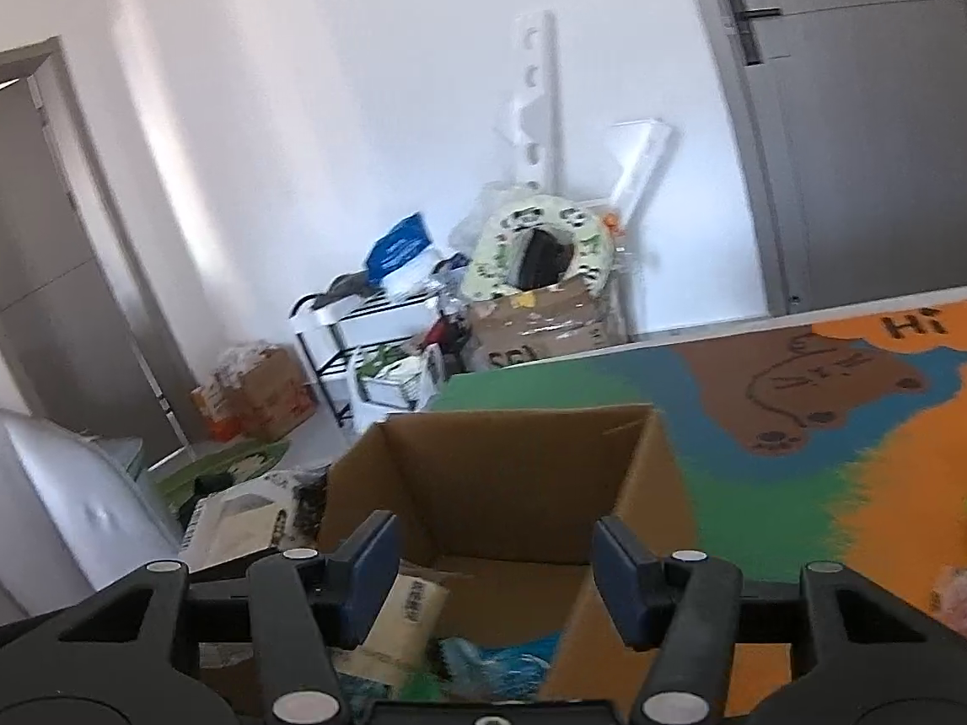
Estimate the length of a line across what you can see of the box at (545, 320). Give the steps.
Real size ≈ 40.7 cm
Edge pixels: (474, 335), (611, 308)
Apparent size = √((611 − 474)² + (335 − 308)²) = 140 px
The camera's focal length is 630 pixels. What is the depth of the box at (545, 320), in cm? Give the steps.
Depth = focal length × real size ÷ apparent size = 630 × 40.7 ÷ 140 = 183.2 cm
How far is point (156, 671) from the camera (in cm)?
5.8
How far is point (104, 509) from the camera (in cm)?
70.4
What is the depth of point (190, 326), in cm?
259.8
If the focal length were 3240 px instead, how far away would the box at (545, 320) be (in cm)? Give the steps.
Depth = focal length × real size ÷ apparent size = 3240 × 40.7 ÷ 140 = 941.9 cm
